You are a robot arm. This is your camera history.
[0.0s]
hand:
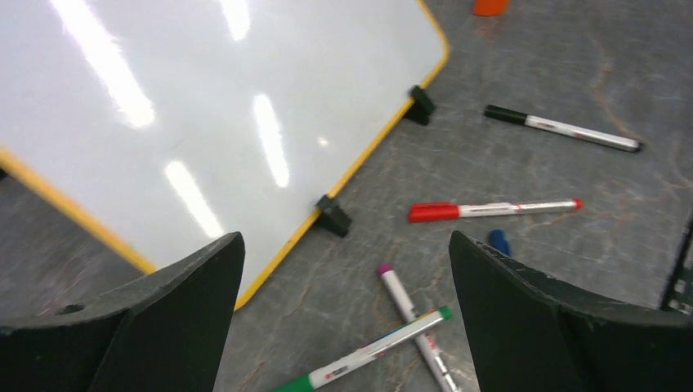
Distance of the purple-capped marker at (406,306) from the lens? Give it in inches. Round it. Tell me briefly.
It's 10 in away.
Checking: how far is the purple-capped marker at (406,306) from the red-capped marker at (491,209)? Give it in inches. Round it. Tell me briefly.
Around 4 in, point to point.
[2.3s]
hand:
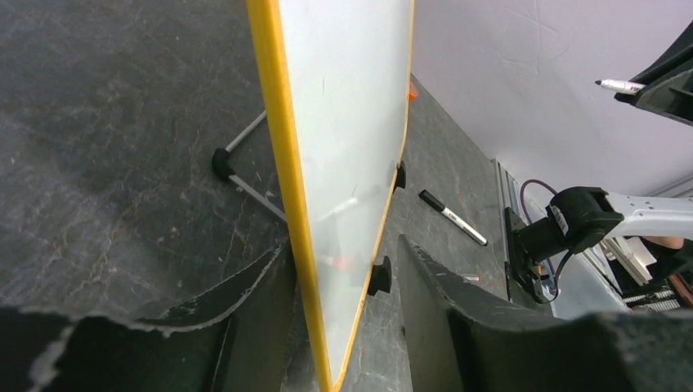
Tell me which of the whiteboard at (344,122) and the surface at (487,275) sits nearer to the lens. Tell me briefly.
The whiteboard at (344,122) sits closer.
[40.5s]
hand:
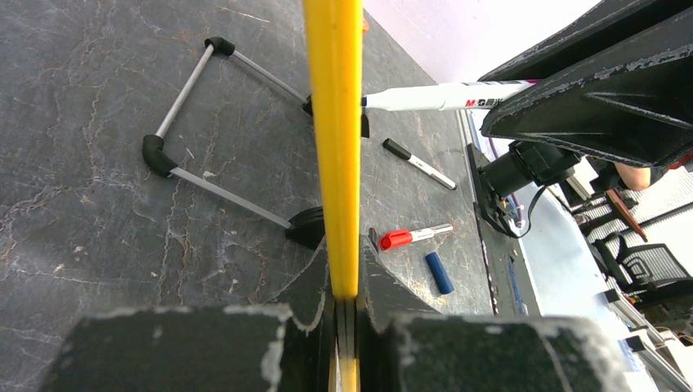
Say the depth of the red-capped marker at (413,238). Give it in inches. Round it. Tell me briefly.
Its depth is about 13 in.
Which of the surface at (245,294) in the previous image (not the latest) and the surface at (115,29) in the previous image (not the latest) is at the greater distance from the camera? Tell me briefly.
Farther: the surface at (115,29) in the previous image (not the latest)
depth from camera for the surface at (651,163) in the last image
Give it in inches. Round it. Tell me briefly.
About 6 in.
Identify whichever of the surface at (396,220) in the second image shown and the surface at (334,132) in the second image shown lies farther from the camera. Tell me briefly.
The surface at (396,220) in the second image shown is farther.
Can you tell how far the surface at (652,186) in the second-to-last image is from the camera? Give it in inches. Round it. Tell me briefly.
Depth: 31 in.
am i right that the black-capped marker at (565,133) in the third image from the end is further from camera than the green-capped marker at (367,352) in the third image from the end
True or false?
true
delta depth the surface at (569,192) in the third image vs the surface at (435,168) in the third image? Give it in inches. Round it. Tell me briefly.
About 41 in further away.
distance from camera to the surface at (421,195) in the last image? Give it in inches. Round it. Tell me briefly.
It's 17 in away.
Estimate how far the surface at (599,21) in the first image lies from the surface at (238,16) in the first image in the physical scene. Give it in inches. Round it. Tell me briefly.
Approximately 18 in.
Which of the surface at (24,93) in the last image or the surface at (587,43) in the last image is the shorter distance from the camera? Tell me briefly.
It's the surface at (587,43) in the last image.
